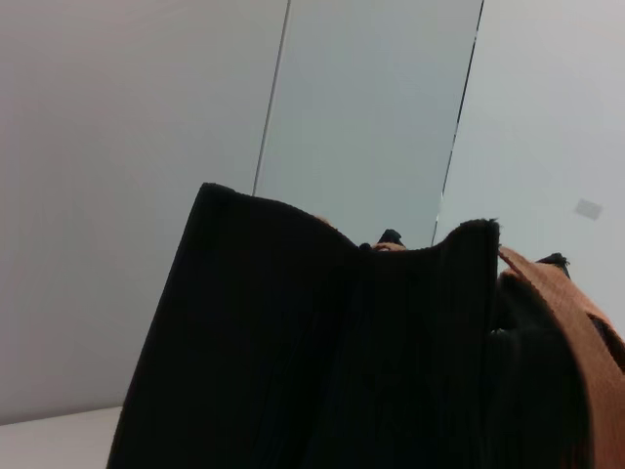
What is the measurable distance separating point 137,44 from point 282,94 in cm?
17.8

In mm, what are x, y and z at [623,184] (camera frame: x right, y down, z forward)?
(423, -71, 802)

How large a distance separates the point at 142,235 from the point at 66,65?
0.499ft

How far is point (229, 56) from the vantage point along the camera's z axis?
1.827 ft

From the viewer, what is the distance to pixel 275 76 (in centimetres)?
60.9

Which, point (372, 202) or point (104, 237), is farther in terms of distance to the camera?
point (372, 202)

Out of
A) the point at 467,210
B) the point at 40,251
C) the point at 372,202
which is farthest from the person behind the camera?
the point at 467,210

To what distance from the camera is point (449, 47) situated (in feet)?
2.859

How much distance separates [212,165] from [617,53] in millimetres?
599

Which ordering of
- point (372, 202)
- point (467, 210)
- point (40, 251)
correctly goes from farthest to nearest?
point (467, 210) > point (372, 202) > point (40, 251)

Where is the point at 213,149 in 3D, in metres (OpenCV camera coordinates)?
(-0.088, -0.084, 0.564)

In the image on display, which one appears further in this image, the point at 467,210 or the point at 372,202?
the point at 467,210

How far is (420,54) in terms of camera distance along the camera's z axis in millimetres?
814

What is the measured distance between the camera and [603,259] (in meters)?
0.808

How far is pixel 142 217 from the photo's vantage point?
0.520 meters

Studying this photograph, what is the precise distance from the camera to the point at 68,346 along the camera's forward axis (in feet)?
1.621

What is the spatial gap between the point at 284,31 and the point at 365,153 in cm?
20.8

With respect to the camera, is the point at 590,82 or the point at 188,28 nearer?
the point at 188,28

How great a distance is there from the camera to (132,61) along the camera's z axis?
1.588ft

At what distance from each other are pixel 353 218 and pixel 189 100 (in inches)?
11.81

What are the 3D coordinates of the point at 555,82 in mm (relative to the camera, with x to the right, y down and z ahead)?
(356, -221, 858)

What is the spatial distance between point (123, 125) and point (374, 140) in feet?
1.208

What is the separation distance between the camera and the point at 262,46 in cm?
58.7
